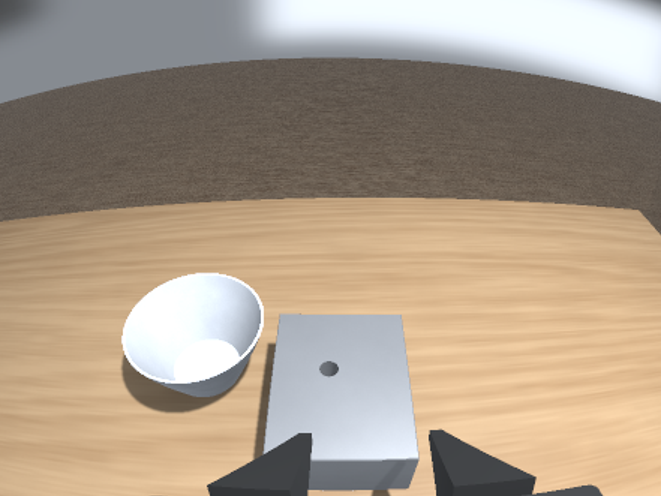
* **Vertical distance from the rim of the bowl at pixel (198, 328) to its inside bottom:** 4.2 centimeters
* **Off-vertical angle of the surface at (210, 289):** 23 degrees
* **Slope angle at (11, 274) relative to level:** 0 degrees
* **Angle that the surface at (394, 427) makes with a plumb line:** 90 degrees
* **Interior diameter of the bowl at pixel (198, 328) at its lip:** 8.4 centimeters
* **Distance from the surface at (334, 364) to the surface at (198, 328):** 11.0 centimeters
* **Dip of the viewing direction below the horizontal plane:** 37 degrees
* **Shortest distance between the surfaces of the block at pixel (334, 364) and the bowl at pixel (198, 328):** 0.9 centimeters
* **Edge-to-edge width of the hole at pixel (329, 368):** 1.0 centimeters
